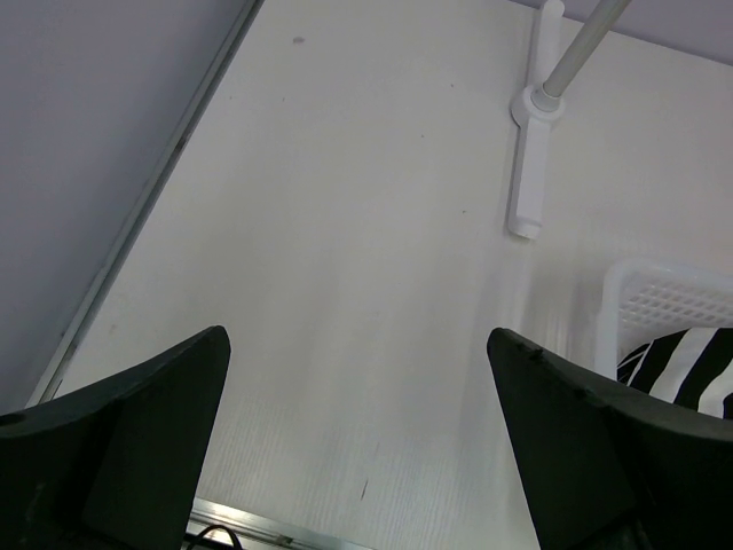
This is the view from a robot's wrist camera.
camera range gap the point at (x=179, y=152) over the point at (x=159, y=314) = 6.9 centimetres
farthest of the point at (x=509, y=68) and the point at (x=1, y=359) = the point at (x=509, y=68)
distance camera to the point at (x=170, y=141) = 50.8 centimetres
